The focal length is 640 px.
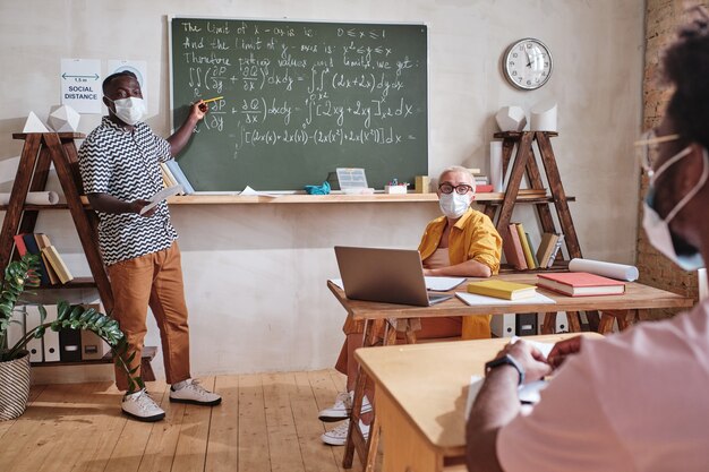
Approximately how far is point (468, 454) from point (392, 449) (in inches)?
19.4

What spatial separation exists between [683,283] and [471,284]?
2207 millimetres

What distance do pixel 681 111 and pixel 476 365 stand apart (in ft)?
2.61

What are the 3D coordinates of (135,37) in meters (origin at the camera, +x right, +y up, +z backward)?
(-1.23, 1.11, -3.62)

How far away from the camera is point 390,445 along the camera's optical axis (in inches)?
56.9

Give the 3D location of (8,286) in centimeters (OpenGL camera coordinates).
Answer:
(-164, -24, -305)

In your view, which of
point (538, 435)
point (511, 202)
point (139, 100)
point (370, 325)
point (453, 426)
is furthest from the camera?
point (511, 202)

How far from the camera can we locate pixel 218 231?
3797 millimetres

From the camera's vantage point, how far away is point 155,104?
144 inches

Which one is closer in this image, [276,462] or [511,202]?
[276,462]

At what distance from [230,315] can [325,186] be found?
3.16 feet

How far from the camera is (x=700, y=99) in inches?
30.0

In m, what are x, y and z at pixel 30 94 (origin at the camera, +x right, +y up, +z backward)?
(-1.79, 0.78, -3.56)

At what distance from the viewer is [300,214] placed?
3.87 m

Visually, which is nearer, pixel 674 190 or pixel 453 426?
pixel 674 190

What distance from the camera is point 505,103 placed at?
158 inches

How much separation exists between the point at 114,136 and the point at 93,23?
88 cm

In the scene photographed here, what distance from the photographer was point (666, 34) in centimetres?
394

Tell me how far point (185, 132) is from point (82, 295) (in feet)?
3.72

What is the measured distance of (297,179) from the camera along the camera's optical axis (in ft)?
12.5

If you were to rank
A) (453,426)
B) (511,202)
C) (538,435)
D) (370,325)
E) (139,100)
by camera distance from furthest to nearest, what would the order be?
(511,202) → (139,100) → (370,325) → (453,426) → (538,435)

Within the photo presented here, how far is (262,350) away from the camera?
3891 millimetres

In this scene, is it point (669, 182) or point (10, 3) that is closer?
point (669, 182)
